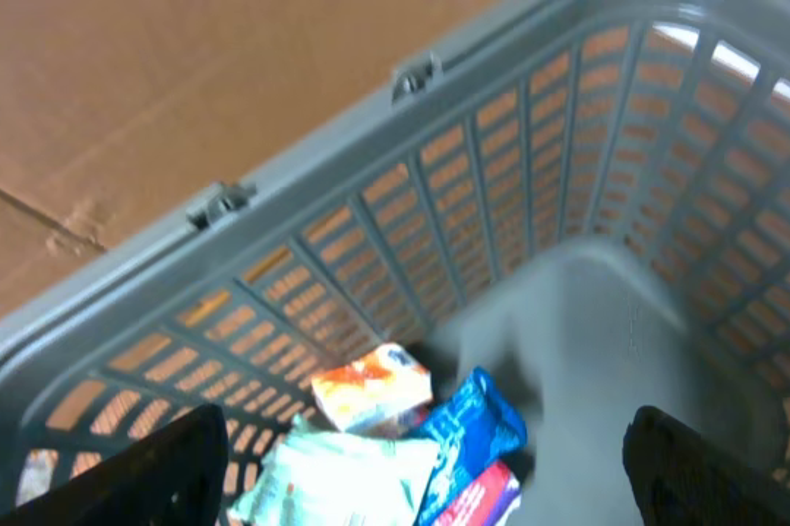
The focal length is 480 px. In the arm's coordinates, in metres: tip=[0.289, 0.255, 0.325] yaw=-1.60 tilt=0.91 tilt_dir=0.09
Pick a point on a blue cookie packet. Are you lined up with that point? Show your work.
Blue cookie packet: pixel (476, 428)
Where the gripper would land if it went straight down: (473, 475)
Error right in the image ≈ 0.003 m
Error up in the image ≈ 0.027 m
Image right, in the arm's axes = (cos(yaw), sin(yaw)) = (cos(-1.60), sin(-1.60)) = (-0.029, -1.000)
Image up, in the arm's axes = (-sin(yaw), cos(yaw)) = (1.000, -0.029)
Move = error right × image right + error up × image up = 0.003 × (-0.029, -1.000) + 0.027 × (1.000, -0.029) = (0.027, -0.004) m
Goal = tip + move = (0.289, 0.255) + (0.027, -0.004) = (0.316, 0.251) m
Length of the move = √(0.027² + (-0.004)²) = 0.027 m
Lined up (within 0.02 m)? 0.027 ≥ 0.02, so no
